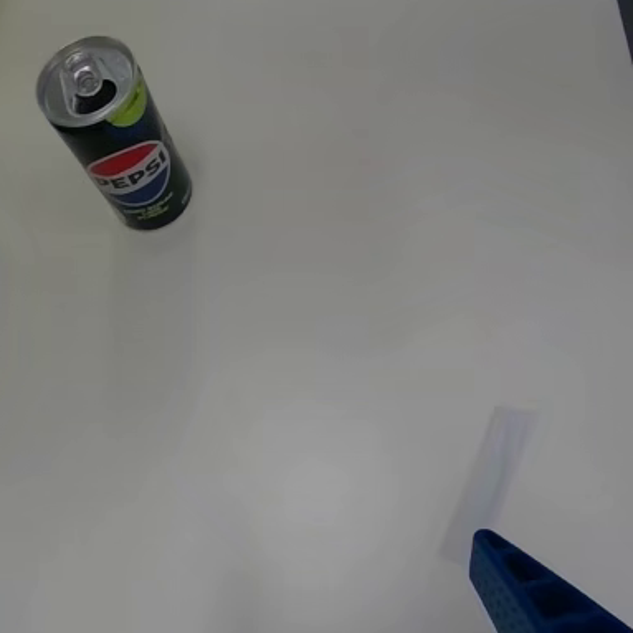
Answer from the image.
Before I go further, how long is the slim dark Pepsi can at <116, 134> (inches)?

4.3 inches.

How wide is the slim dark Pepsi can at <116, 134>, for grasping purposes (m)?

0.048 metres.

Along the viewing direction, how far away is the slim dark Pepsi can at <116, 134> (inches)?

12.4 inches.

